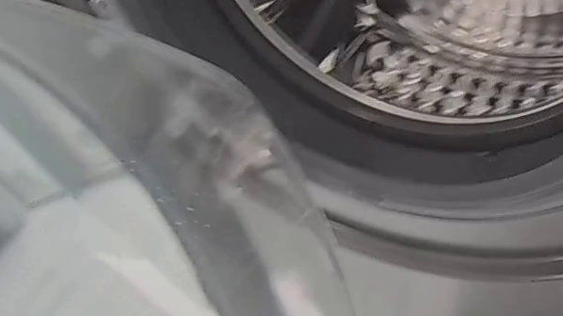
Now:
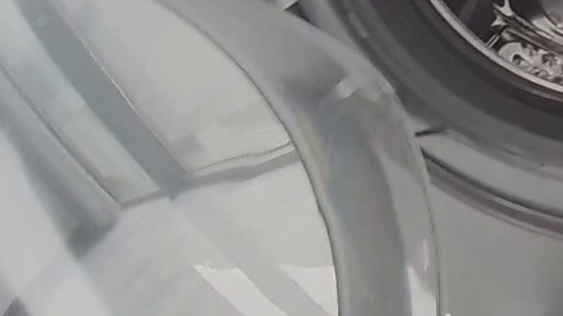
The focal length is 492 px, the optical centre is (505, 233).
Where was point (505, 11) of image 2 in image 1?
[371, 10]
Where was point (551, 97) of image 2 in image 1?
[390, 124]
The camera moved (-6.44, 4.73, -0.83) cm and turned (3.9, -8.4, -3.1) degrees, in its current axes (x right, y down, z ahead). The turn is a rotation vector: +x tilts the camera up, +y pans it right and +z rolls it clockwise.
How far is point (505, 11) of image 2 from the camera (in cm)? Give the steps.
Match in image 1: (371, 10)
Lens distortion: too large to triangulate
Estimated depth ~ 58.2 cm
